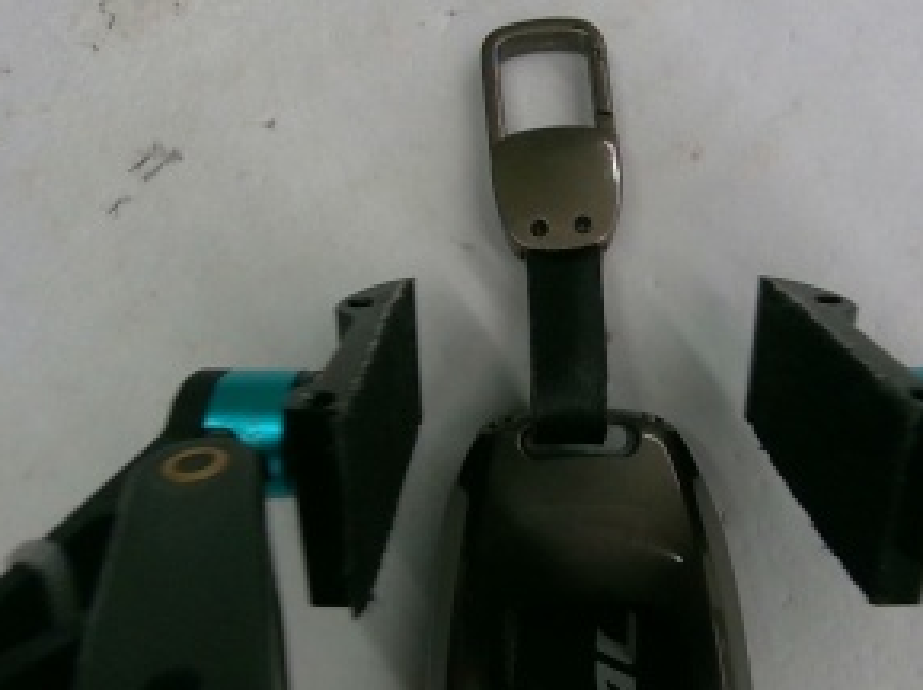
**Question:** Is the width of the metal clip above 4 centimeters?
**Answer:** Nope.

